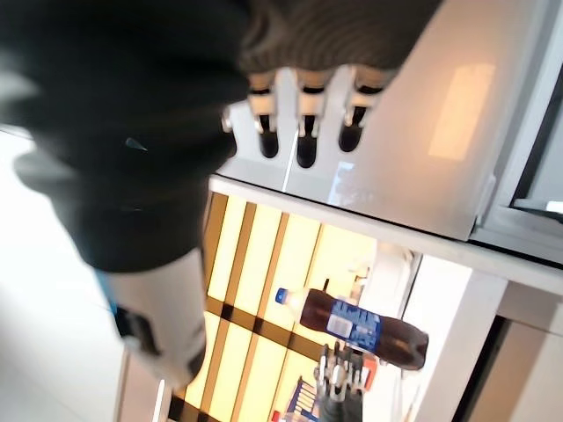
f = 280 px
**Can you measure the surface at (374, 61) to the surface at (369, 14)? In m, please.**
0.013m or so.

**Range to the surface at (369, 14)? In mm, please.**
Looks like 66mm.

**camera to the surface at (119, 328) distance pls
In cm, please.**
I'd estimate 9.0cm.

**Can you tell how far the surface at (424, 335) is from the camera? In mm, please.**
It's roughly 422mm from the lens.

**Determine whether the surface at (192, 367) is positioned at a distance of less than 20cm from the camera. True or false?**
true

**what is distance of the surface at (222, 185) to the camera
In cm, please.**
It's 51.3cm away.

